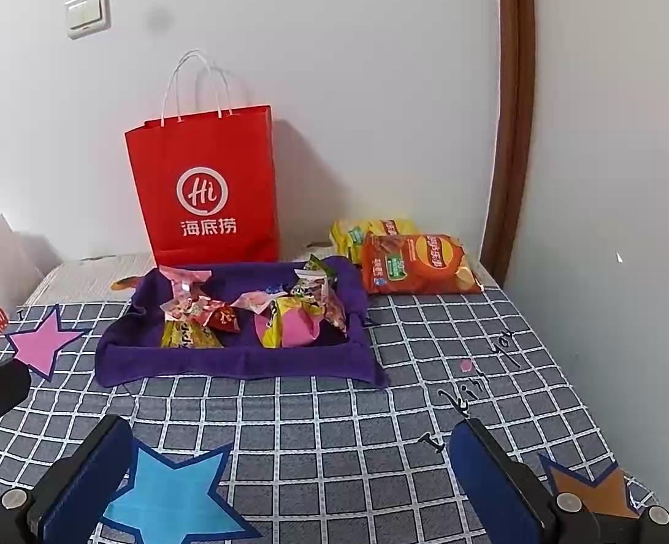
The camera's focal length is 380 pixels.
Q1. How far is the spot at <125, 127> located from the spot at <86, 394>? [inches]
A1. 19.3 inches

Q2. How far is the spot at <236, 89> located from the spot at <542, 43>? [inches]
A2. 23.1 inches

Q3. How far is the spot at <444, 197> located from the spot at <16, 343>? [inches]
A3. 34.2 inches

